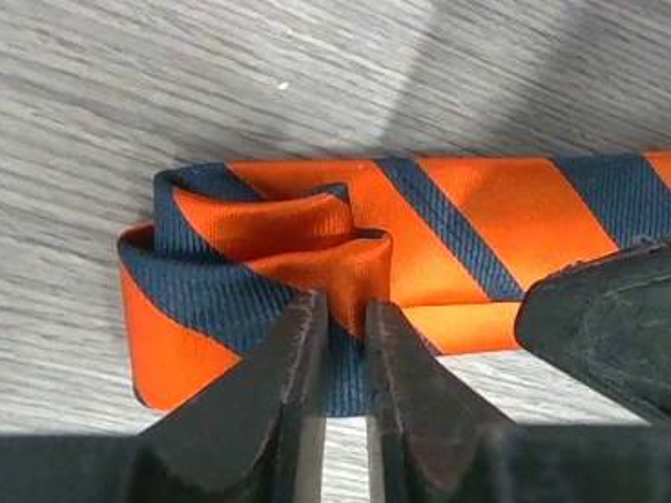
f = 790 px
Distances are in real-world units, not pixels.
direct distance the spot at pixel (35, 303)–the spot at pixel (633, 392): 120mm.
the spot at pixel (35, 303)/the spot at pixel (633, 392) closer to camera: The spot at pixel (633, 392).
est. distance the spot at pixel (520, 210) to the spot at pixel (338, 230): 45mm.
